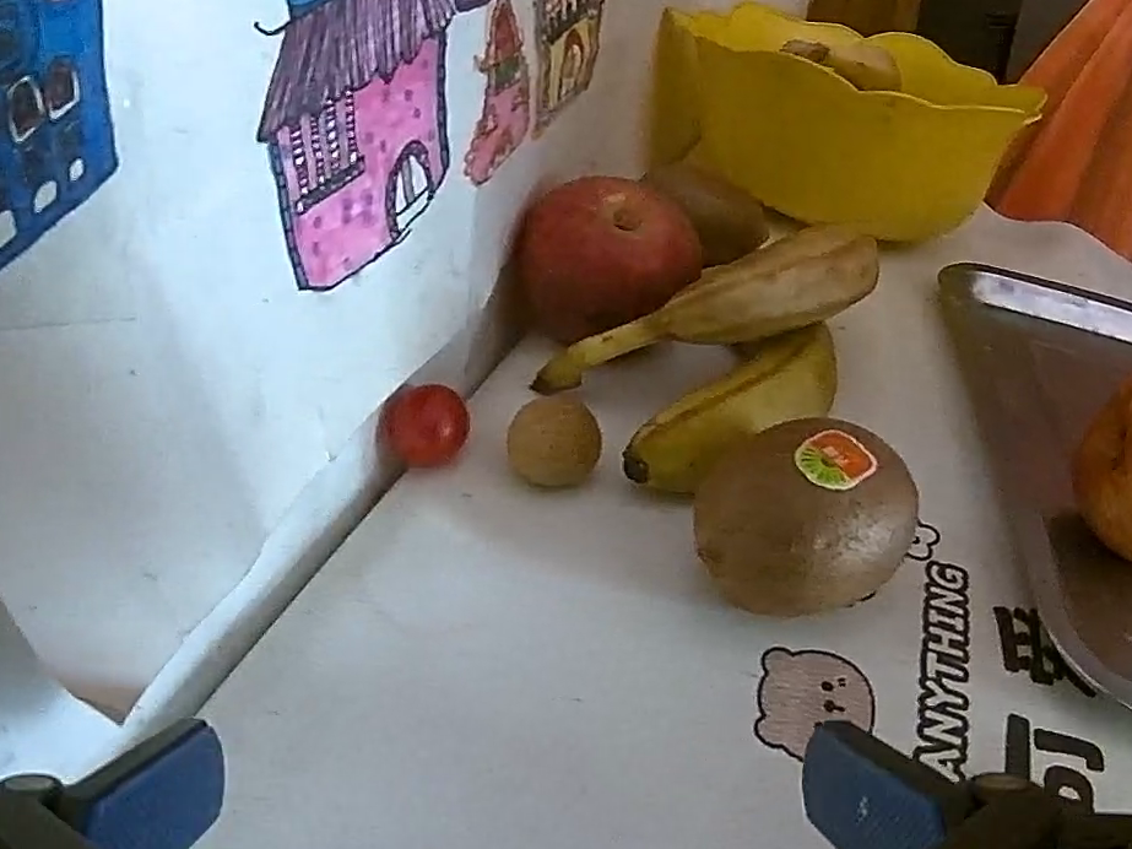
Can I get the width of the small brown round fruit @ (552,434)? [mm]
29 mm

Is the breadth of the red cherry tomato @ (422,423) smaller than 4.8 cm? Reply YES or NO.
YES

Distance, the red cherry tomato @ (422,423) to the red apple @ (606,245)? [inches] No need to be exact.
4 in

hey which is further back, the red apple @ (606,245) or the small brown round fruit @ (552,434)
the red apple

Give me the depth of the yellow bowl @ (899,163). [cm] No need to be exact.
41 cm

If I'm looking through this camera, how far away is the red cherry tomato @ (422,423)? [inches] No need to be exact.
11 in

